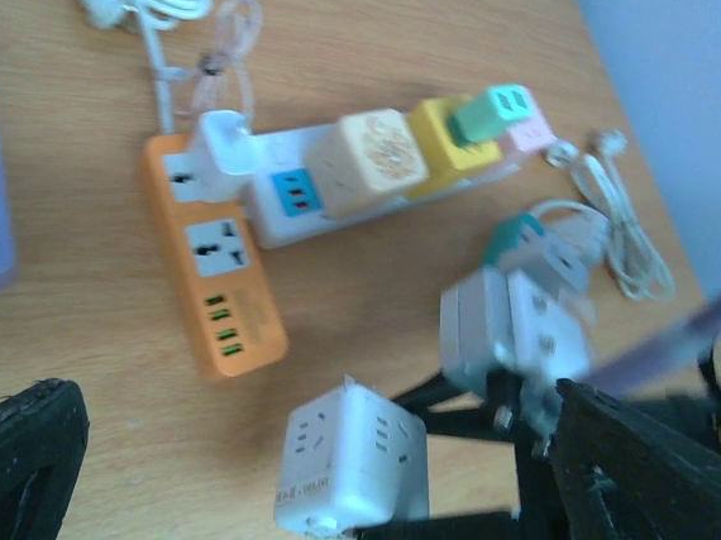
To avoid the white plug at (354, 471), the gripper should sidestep left.
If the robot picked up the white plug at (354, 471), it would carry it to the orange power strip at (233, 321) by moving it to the left in the frame.
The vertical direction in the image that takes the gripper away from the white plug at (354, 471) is up.
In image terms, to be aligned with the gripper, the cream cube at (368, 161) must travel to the left.
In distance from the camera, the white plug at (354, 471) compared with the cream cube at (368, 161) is closer.
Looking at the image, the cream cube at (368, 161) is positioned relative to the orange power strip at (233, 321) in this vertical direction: up.
